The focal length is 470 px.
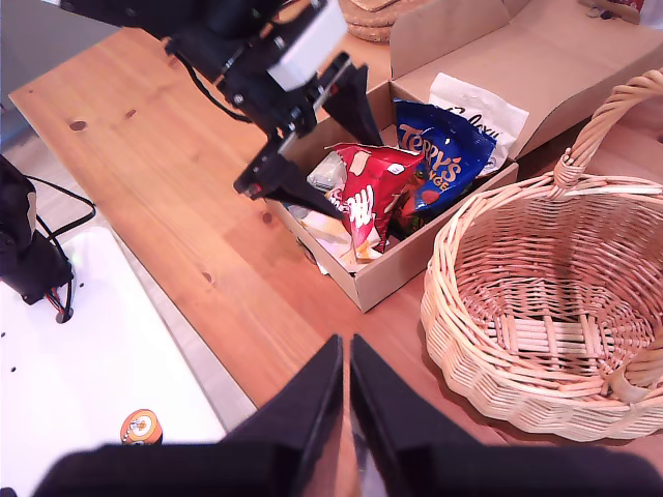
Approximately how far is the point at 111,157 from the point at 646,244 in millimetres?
657

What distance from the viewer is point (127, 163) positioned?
0.66 m

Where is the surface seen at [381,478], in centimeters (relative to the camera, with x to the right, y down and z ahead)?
(0.8, 4.1, 8.5)

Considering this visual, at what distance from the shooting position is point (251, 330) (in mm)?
475

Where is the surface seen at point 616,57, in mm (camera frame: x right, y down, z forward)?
(321, -223, 542)

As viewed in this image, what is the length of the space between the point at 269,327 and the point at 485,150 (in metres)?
0.27

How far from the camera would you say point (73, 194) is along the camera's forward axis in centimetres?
63.9

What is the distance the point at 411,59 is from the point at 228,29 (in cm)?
29.0

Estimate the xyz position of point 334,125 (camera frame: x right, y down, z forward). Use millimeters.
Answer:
(-5, -148, 554)

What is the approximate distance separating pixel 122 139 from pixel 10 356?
13.49 inches

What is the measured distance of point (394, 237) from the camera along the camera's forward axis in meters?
0.50

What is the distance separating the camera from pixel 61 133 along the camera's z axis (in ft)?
2.40

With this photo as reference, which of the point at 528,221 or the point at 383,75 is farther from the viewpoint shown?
the point at 383,75

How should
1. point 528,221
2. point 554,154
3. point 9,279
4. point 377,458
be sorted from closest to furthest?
point 377,458
point 528,221
point 9,279
point 554,154

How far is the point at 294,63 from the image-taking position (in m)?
0.32

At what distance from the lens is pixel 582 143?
1.023 ft

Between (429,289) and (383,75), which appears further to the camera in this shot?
(383,75)

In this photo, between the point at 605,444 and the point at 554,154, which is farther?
the point at 554,154

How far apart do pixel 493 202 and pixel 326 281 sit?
0.20m

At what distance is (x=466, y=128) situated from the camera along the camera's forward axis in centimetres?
41.5

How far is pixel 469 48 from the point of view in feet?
1.95

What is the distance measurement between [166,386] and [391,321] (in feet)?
0.73

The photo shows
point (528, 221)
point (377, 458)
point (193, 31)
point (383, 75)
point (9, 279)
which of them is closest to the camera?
point (377, 458)
